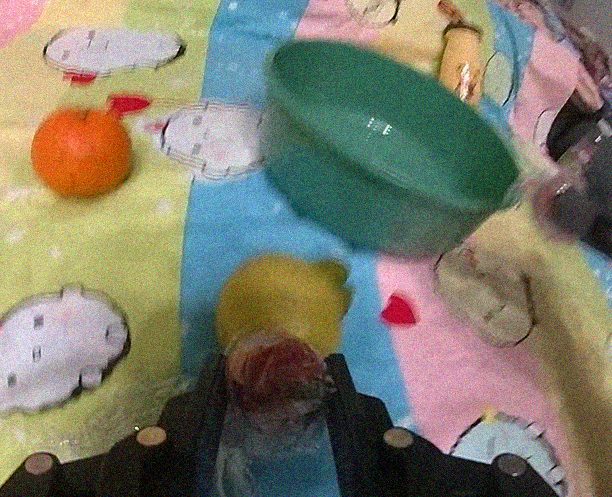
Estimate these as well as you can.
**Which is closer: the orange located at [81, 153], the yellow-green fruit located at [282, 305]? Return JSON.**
{"estimate": "yellow-green fruit"}

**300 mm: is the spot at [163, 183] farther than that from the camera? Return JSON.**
{"estimate": false}

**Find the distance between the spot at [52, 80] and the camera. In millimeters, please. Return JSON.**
{"estimate_mm": 273}

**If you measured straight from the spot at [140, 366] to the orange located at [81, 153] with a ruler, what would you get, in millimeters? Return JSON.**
{"estimate_mm": 120}

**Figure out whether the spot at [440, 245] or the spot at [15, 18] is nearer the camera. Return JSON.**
{"estimate": "spot at [440, 245]"}

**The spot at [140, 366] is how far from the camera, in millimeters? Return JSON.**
{"estimate_mm": 149}

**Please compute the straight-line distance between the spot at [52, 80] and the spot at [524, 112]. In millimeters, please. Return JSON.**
{"estimate_mm": 806}

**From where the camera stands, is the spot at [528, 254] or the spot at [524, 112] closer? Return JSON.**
{"estimate": "spot at [528, 254]"}

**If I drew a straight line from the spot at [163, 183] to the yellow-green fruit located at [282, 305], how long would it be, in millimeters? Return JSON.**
{"estimate_mm": 135}

